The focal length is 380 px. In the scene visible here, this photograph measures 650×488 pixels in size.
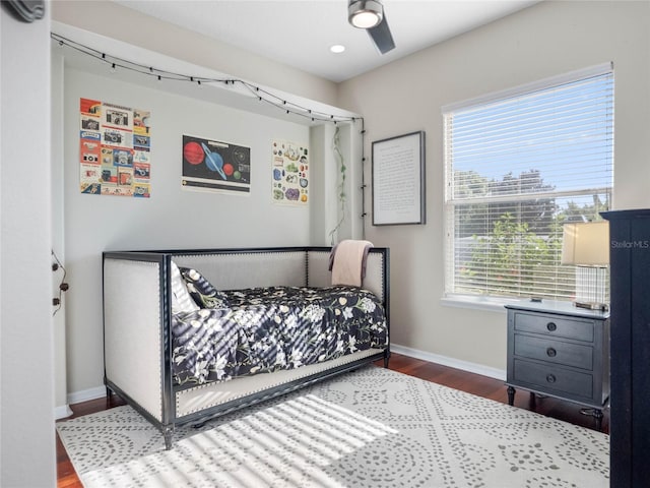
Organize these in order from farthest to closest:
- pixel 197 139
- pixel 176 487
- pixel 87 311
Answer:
1. pixel 197 139
2. pixel 87 311
3. pixel 176 487

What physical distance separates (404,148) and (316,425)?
2.47m

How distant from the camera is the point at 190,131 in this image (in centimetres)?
310

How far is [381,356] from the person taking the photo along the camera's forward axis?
317 cm

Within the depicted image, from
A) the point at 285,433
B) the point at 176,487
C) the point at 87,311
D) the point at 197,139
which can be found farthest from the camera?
the point at 197,139

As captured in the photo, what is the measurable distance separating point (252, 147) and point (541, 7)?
2.47 m

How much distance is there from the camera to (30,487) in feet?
2.06

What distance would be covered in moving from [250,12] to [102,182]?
1.63 m

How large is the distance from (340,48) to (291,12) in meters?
0.66

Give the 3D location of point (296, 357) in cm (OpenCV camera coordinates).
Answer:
(-18, 72, 245)

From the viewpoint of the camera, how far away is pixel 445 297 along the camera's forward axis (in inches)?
130

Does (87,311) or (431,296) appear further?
(431,296)

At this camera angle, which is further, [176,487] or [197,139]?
[197,139]

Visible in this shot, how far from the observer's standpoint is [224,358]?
83.0 inches

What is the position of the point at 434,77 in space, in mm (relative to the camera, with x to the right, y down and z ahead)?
(947, -1440, 3326)

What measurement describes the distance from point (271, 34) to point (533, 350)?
3.04 metres

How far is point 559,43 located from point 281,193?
2492 millimetres

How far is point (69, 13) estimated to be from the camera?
2.48 metres

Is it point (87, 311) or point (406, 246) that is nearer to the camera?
point (87, 311)

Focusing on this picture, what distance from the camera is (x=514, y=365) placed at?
2447mm

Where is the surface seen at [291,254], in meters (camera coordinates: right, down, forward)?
(-0.32, 0.10, 3.77)

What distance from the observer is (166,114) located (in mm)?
2965

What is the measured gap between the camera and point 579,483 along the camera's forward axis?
1646mm
